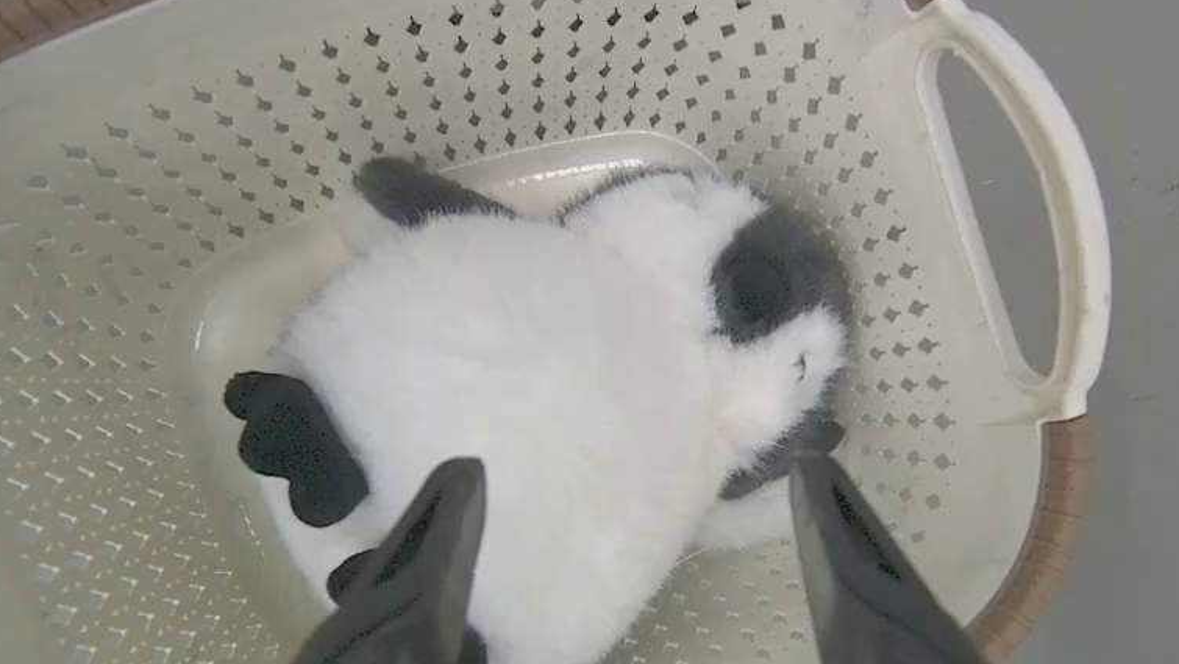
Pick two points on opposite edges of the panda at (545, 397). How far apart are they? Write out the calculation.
Physical size ≈ 18.4 cm
Endpoints: (352, 258), (751, 546)
Size in pixels = √((751 − 352)² + (546 − 258)²) = 492 px
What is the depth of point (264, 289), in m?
0.316
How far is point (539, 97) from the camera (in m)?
0.283
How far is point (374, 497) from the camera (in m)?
0.213
